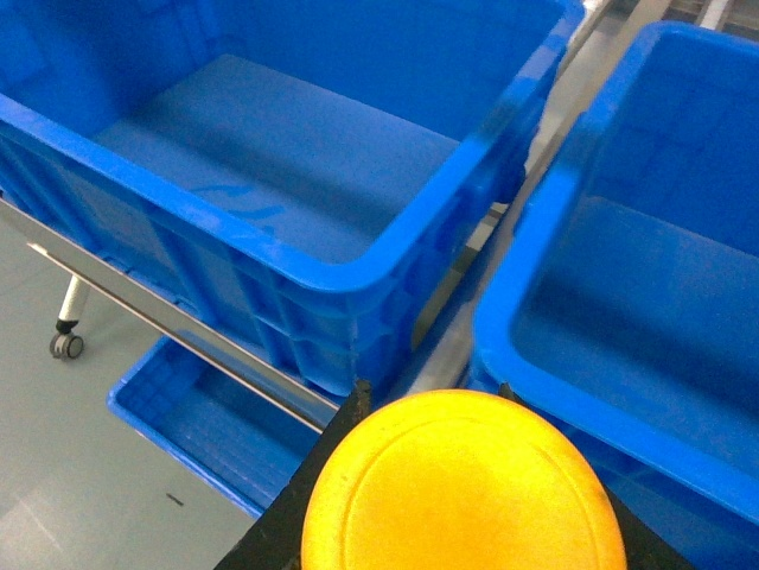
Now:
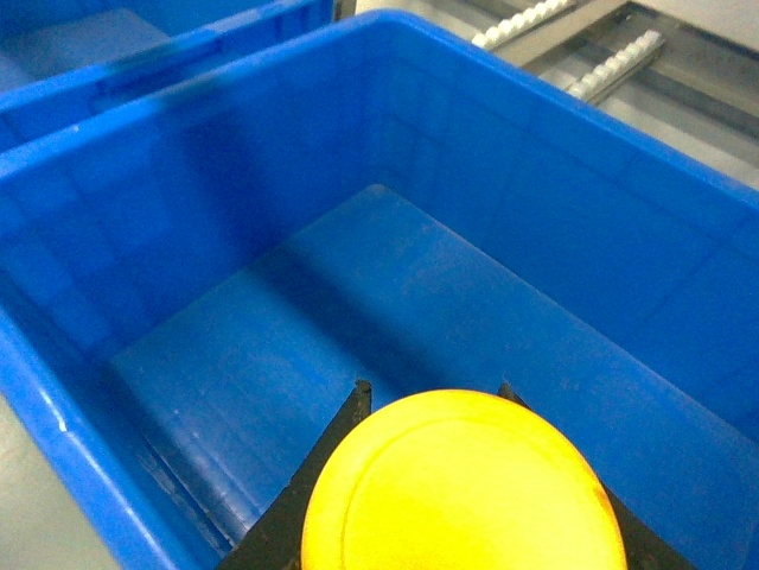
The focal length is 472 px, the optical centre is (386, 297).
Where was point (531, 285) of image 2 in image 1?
out of view
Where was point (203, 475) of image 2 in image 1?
hidden
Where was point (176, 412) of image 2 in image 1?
hidden
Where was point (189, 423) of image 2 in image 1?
hidden
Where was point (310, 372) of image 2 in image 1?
[670, 416]
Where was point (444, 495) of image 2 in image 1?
moved
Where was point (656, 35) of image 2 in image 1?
out of view
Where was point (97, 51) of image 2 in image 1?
[236, 110]
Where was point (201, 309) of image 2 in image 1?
hidden
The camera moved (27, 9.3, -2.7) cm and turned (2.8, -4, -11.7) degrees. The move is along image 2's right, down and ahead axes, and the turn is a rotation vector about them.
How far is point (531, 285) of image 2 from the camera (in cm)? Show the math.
Same point in image 1: out of view, so can't triangulate
Depth: about 40.8 cm
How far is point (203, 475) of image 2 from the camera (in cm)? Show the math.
Same point in image 1: hidden, so can't triangulate
Depth: about 30.4 cm
